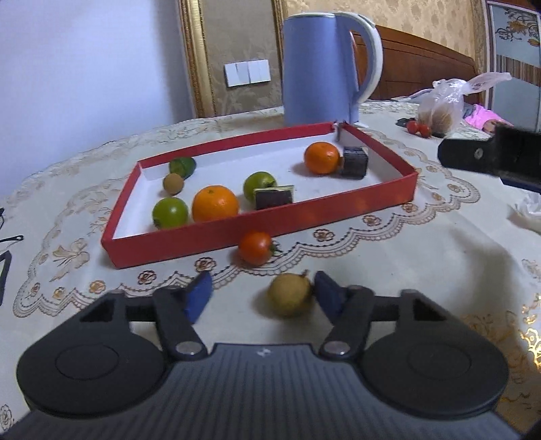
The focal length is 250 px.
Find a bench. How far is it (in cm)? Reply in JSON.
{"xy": [388, 257], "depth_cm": 17.4}
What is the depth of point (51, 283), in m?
0.176
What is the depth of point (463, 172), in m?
0.273
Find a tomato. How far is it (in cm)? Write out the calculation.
Position in the image: (255, 247)
Edges: (239, 243), (272, 255)
Size in the image = √((272 − 239)² + (255 − 243)²) = 35 px
True size ≈ 2.5 cm
Distance = focal length × true size / size in the image = 250 × 2.5 / 35 = 17.9 cm
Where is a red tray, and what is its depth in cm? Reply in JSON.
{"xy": [256, 224], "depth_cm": 19.4}
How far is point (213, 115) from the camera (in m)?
0.791
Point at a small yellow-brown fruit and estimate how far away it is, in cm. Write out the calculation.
Position in the image: (289, 294)
Edges: (267, 295), (310, 295)
Size in the image = 310 − 267 = 43 px
True size ≈ 2.5 cm
Distance = focal length × true size / size in the image = 250 × 2.5 / 43 = 14.5 cm
